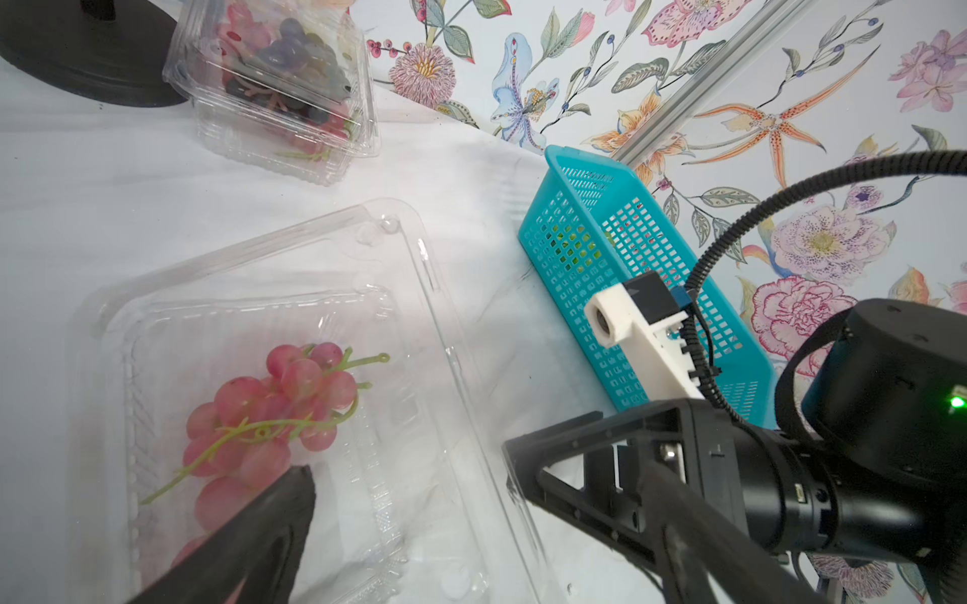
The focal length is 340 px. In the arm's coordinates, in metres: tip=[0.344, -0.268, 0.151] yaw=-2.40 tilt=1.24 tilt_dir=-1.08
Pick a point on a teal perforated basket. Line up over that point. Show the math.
Teal perforated basket: at (599, 233)
Going straight down, the gripper lands at: (334, 537)
Gap right in the image ≈ 0.161 m
Gap up in the image ≈ 0.229 m
Image right, in the arm's axes = (cos(yaw), sin(yaw)) = (cos(-2.40), sin(-2.40)) = (-0.737, -0.675)
Image up, in the arm's axes = (-sin(yaw), cos(yaw)) = (0.675, -0.737)
Move = gap right × image right + gap up × image up = 0.161 × (-0.737, -0.675) + 0.229 × (0.675, -0.737) = (0.036, -0.277) m
Target = tip + move = (0.344, -0.268) + (0.036, -0.277) = (0.380, -0.545) m
Distance to move = √(0.036² + (-0.277)²) = 0.279 m
Already lined up (within 0.02 m)? 0.279 ≥ 0.02, so no
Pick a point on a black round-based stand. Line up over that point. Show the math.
Black round-based stand: at (92, 47)
Going straight down, the gripper lands at: (334, 537)
Gap right in the image ≈ -0.225 m
Gap up in the image ≈ 0.236 m
Image right, in the arm's axes = (cos(yaw), sin(yaw)) = (cos(-2.40), sin(-2.40)) = (-0.737, -0.675)
Image up, in the arm's axes = (-sin(yaw), cos(yaw)) = (0.675, -0.737)
Move = gap right × image right + gap up × image up = -0.225 × (-0.737, -0.675) + 0.236 × (0.675, -0.737) = (0.325, -0.022) m
Target = tip + move = (0.344, -0.268) + (0.325, -0.022) = (0.669, -0.290) m
Distance to move = √(0.325² + (-0.022)²) = 0.326 m
Already lined up (within 0.02 m)? 0.326 ≥ 0.02, so no
